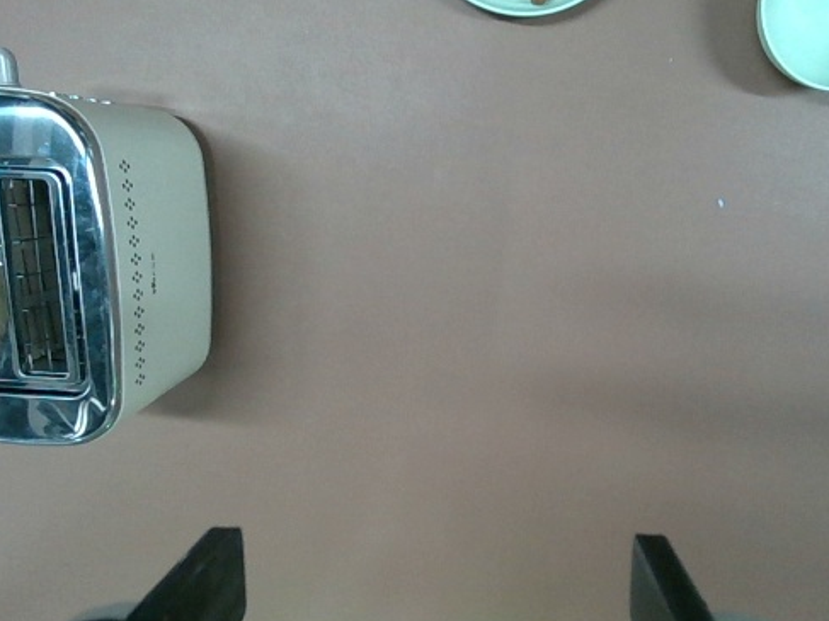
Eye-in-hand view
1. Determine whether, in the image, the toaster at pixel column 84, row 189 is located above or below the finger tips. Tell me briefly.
The toaster at pixel column 84, row 189 appears above the finger tips in the image.
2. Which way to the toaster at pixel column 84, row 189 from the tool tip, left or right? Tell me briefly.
Left, no doubt.
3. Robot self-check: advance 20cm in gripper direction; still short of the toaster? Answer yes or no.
yes
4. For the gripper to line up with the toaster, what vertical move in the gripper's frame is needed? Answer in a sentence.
I'd say 12.5cm up.
